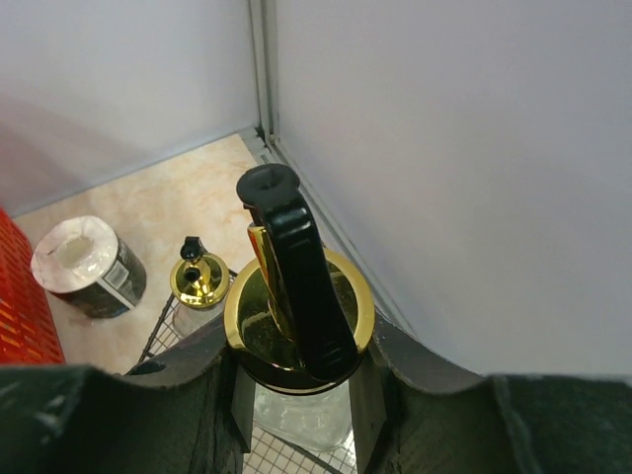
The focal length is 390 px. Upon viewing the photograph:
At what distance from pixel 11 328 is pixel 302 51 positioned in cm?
46.3

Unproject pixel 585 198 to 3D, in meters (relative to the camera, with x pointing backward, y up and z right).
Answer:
(-0.264, 0.028, 0.185)

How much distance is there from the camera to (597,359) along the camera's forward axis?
31.2cm

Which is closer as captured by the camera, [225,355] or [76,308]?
[225,355]

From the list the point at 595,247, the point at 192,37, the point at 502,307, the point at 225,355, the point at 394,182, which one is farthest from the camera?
the point at 192,37

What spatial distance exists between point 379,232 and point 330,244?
0.112 m

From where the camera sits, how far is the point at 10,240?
0.483 m

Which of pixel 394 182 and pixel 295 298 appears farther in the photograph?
pixel 394 182

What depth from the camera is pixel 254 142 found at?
27.72 inches

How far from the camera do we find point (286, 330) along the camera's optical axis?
9.7cm

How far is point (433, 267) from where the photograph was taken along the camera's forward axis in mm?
469

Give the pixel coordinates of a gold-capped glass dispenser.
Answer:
(348, 296)

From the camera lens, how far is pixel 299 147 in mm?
678

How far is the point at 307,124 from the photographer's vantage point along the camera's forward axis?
60.8 centimetres

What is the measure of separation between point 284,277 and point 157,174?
2.048 feet

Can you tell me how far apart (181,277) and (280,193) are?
154mm

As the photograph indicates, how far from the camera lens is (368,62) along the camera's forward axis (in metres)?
0.404

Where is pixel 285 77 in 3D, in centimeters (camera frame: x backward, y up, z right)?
(-60.0, 25.3, -4.7)
